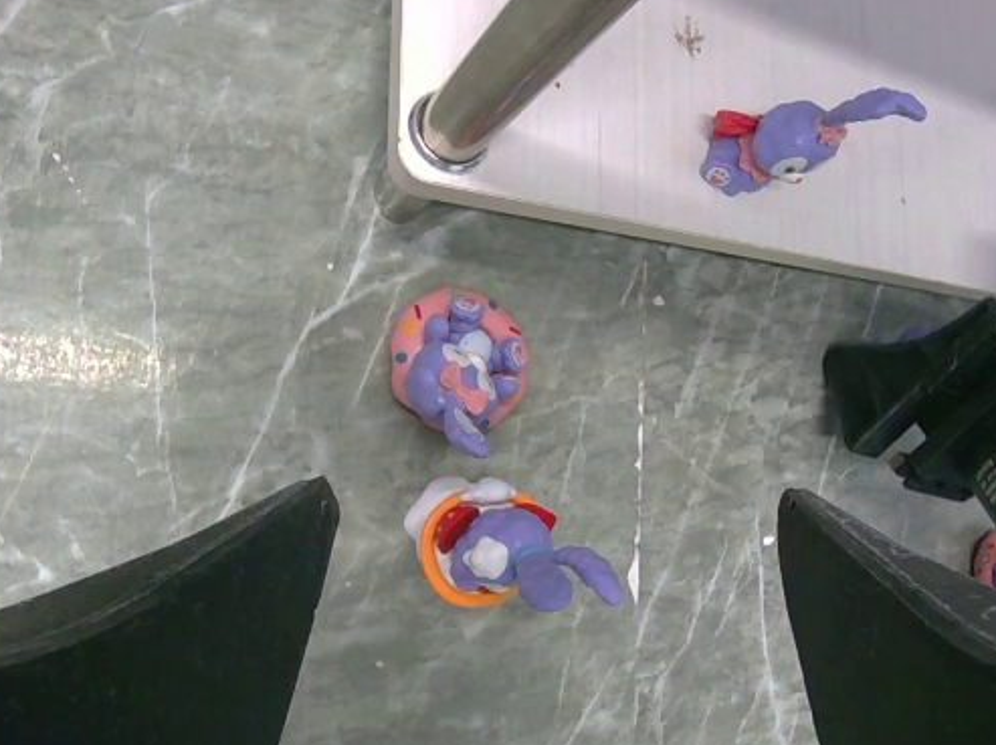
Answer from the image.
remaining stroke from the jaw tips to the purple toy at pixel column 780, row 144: 200mm
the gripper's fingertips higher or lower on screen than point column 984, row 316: lower
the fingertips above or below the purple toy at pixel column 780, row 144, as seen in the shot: below
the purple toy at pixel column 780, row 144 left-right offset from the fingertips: right by 82mm
